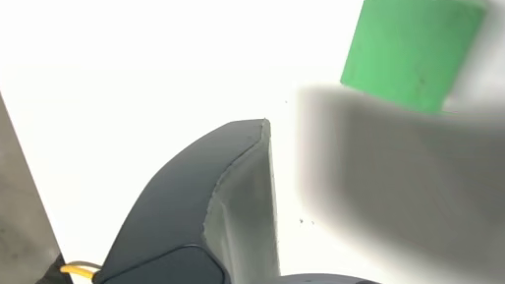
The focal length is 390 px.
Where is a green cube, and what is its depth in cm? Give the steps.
Location: (419, 25)
Edge pixels: (358, 23), (464, 58)
Size in pixels = √((464 − 358)² + (58 − 23)²) = 112 px
True size ≈ 4.0 cm
Depth = focal length × true size / size in pixels = 390 × 4.0 / 112 = 13.9 cm
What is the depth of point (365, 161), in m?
0.210
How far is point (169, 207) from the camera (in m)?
0.084
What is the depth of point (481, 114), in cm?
17.3
